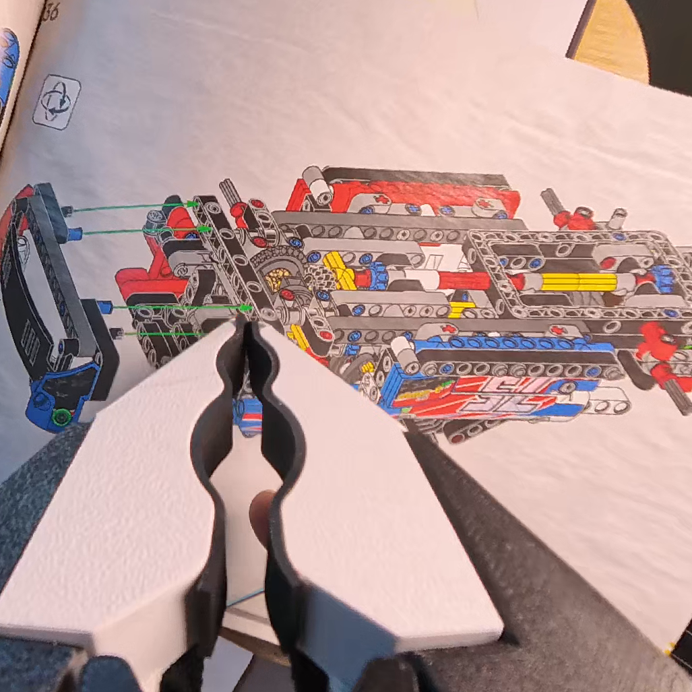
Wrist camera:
How far off is the point at (284, 610) from whoever took this picture in cm? Round it. Reply in plain English. About 7 cm.
How far off is the open instruction booklet at (235, 78) from whoever took this picture in cm? Round it. Reply in plain English. About 16 cm.
How far off is the point at (59, 379) from whoever took this picture in cm? Round it. Reply in plain English. About 15 cm.
